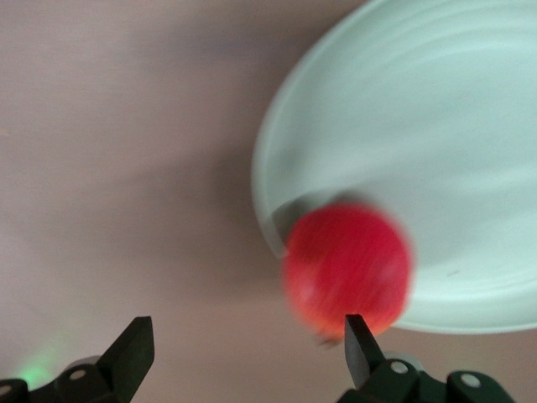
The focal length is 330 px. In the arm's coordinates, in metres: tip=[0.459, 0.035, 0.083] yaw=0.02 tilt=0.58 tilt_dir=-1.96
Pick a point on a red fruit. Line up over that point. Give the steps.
Red fruit: pixel (347, 264)
Going straight down, the gripper lands at: (282, 221)
Error right in the image: about 0.045 m
Error up in the image: about 0.019 m (measured parallel to the ground, though from here the point appears below the landing spot)
Image right, in the arm's axes = (cos(yaw), sin(yaw)) = (cos(0.02), sin(0.02)) = (1.000, 0.020)
Image up, in the arm's axes = (-sin(yaw), cos(yaw)) = (-0.020, 1.000)
Move = error right * image right + error up * image up = 0.045 * (1.000, 0.020) + 0.019 * (-0.020, 1.000) = (0.045, 0.020) m
Goal = tip + move = (0.459, 0.035) + (0.045, 0.020) = (0.504, 0.055) m
Distance to move = sqrt(0.045^2 + 0.020^2) = 0.049 m
Lined up before the move (within 0.02 m)? 0.049 >= 0.02, so no
